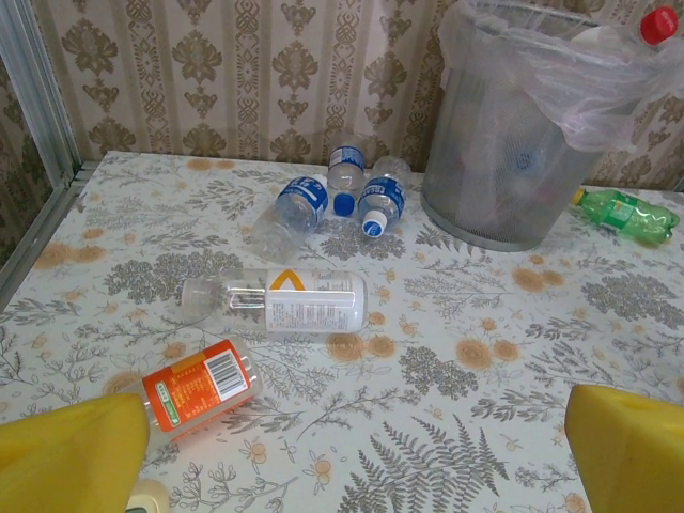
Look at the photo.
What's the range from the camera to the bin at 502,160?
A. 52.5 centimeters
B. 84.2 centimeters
A
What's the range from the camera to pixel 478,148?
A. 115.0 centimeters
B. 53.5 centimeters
B
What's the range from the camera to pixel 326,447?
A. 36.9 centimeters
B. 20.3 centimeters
A
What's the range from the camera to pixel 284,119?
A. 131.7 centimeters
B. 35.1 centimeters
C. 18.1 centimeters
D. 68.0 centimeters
D
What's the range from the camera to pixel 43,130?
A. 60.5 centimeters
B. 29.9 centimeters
A
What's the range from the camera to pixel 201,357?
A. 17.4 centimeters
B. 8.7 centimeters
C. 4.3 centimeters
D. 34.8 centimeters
D
